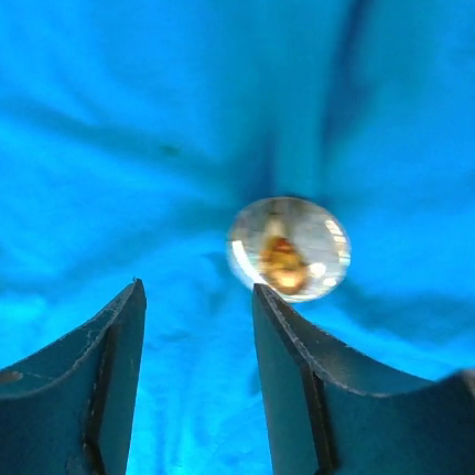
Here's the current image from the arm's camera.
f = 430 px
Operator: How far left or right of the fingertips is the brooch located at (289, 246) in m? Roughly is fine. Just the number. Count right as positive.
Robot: 0.03
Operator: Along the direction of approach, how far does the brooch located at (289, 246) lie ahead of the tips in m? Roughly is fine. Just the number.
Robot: 0.02
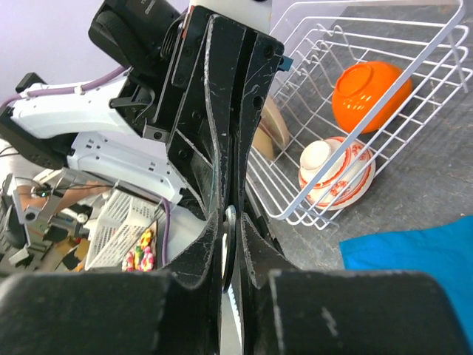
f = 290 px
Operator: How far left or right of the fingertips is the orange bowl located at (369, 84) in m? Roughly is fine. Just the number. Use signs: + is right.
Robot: 0.19
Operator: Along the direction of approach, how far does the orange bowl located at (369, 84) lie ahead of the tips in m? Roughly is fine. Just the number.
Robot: 0.27
